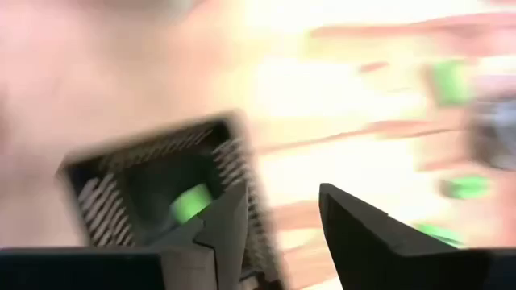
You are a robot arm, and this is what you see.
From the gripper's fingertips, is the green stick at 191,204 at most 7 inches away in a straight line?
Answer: yep
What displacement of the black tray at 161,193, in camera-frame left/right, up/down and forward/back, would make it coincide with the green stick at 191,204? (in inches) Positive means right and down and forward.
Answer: (+0.9, +0.4, +0.2)
